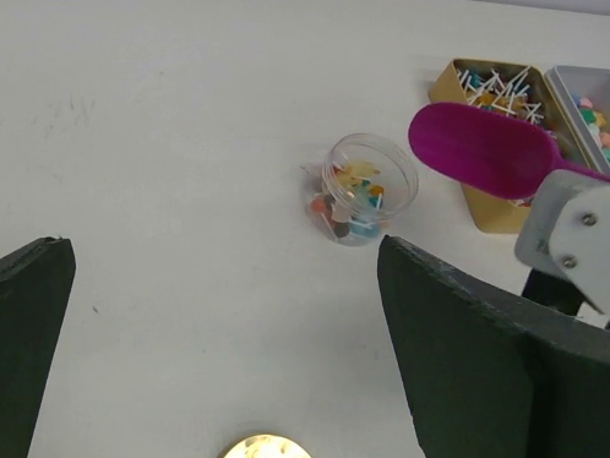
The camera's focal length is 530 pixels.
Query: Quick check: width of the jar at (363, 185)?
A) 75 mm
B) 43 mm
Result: A) 75 mm
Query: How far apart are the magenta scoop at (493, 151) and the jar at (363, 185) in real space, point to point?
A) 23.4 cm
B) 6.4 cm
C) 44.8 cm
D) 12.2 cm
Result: D) 12.2 cm
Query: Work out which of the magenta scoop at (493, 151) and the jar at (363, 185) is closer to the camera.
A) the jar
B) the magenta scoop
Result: B) the magenta scoop
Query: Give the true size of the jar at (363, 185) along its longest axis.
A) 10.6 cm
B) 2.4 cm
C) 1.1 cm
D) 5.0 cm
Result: A) 10.6 cm
